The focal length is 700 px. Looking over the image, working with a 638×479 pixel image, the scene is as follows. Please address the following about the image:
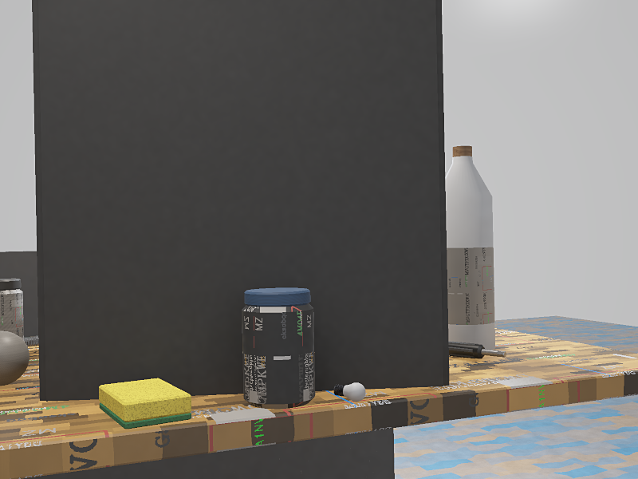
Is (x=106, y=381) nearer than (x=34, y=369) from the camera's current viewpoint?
Yes

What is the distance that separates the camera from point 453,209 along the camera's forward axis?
1.045m

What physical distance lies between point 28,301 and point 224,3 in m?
0.873

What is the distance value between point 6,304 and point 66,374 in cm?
29.2

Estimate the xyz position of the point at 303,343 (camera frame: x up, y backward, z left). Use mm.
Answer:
(-107, -714, 16)

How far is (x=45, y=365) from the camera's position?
0.764 m

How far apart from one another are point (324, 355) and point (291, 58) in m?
0.338

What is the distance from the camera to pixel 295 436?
0.691m

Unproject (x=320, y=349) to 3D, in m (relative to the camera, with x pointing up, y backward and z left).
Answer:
(-0.124, -0.789, -0.002)

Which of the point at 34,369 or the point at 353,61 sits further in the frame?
the point at 34,369

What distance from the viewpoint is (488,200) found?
3.453ft

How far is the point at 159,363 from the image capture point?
2.541 ft

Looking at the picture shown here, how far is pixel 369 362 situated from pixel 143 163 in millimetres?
339

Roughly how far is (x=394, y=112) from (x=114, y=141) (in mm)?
316

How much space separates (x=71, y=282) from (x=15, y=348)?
0.480ft

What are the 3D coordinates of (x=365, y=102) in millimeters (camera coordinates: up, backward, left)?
(156, -794, -53)

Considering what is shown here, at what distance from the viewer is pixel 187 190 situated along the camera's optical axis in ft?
2.551

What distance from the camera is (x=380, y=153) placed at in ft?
2.609

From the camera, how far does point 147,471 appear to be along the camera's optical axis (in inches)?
58.46

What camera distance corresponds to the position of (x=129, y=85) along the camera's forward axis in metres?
0.773
